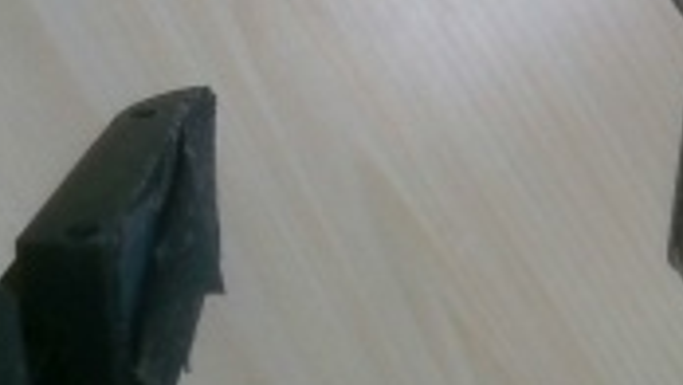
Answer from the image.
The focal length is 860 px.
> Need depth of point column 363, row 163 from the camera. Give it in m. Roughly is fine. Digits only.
0.25
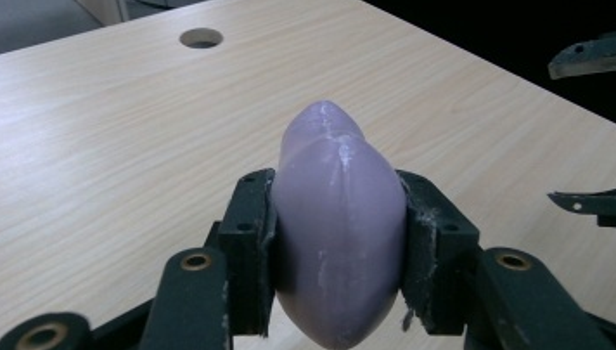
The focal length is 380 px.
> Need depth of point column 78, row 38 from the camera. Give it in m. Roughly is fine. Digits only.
0.43
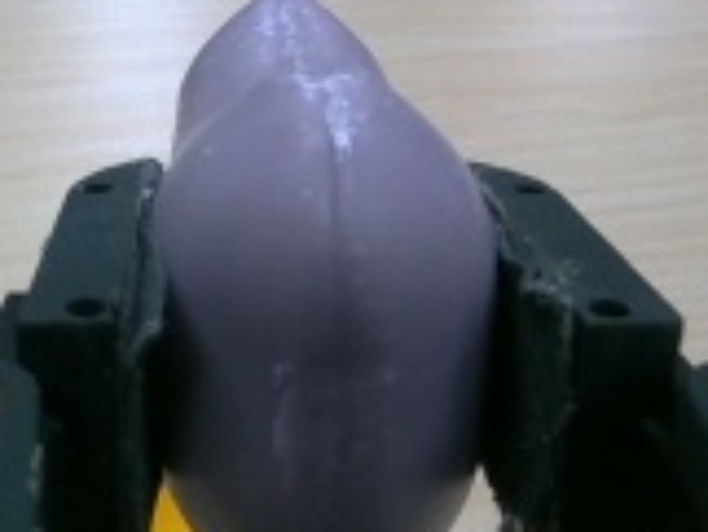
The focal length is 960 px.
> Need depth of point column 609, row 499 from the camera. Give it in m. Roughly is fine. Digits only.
0.08
